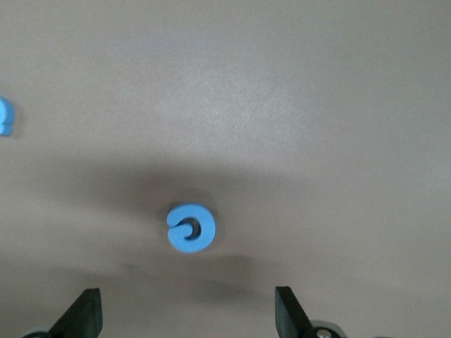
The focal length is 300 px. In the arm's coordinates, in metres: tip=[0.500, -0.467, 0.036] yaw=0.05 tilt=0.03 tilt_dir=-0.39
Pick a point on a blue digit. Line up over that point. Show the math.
Blue digit: pixel (182, 238)
Where the gripper would land: (191, 258)
Offset right in the picture ~ -0.006 m
Offset up in the picture ~ 0.017 m
Picture right, in the arm's axes = (cos(yaw), sin(yaw)) = (cos(0.05), sin(0.05)) = (0.999, 0.050)
Picture up, in the arm's axes = (-sin(yaw), cos(yaw)) = (-0.050, 0.999)
Move = offset right * picture right + offset up * picture up = -0.006 * (0.999, 0.050) + 0.017 * (-0.050, 0.999) = (-0.007, 0.017) m
Target = tip + move = (0.500, -0.467) + (-0.007, 0.017) = (0.493, -0.450) m
Distance to move = sqrt((-0.007)**2 + 0.017**2) = 0.018 m
Already lined up (within 0.02 m)? 0.018 < 0.02, so yes
